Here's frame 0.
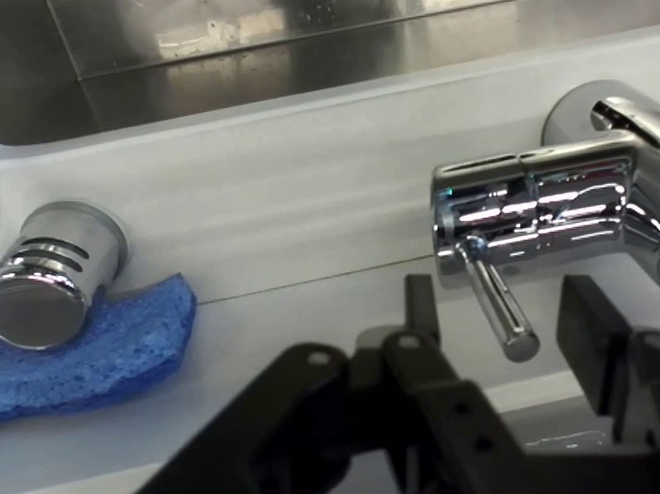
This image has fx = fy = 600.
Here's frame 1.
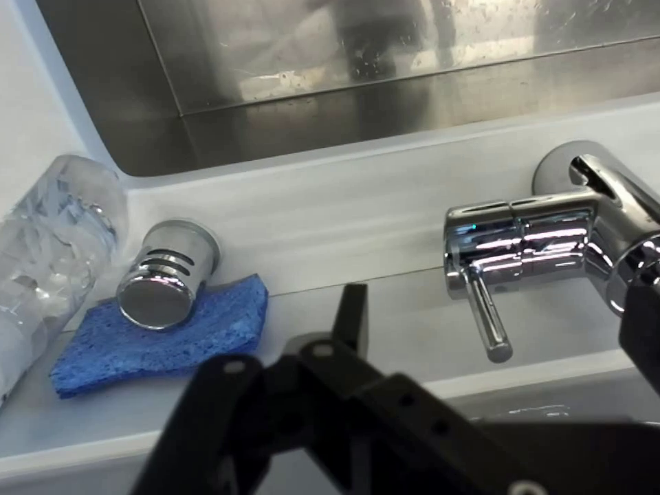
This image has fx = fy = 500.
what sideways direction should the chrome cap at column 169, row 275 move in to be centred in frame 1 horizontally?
right
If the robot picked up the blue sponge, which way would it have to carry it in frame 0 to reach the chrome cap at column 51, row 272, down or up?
up
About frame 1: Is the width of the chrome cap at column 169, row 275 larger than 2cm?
yes
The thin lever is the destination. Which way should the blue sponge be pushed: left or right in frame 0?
right
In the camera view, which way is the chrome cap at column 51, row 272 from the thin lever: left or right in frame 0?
left
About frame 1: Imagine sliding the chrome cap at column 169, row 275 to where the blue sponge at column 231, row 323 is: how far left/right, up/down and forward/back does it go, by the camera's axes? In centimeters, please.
2.9cm right, 2.7cm down, 1.1cm forward
